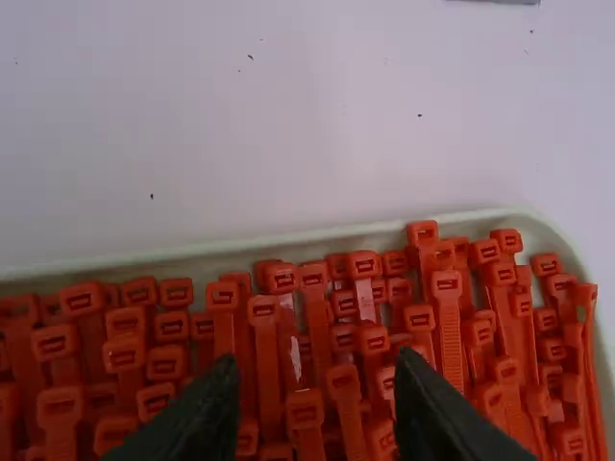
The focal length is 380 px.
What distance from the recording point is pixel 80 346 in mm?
97

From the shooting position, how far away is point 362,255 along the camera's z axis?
0.386 feet

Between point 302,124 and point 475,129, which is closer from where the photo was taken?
point 302,124

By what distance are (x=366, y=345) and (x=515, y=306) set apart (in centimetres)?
6.1

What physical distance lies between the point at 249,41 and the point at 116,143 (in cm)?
6.2

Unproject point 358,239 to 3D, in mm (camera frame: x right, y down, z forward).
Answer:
(14, 2, 125)

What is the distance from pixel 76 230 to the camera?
11.1 centimetres

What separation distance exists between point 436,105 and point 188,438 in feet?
0.496

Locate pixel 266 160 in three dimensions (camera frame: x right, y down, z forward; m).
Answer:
(-0.017, -0.026, 0.133)

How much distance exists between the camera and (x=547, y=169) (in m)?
0.170

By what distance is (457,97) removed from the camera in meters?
0.163

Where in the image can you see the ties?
[365,289]

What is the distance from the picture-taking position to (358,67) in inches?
5.98

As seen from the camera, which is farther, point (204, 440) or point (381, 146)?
point (381, 146)

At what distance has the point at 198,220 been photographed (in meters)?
0.121

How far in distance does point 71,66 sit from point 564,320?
197 millimetres

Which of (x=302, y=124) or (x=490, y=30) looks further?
(x=490, y=30)

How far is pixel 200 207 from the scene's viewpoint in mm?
123
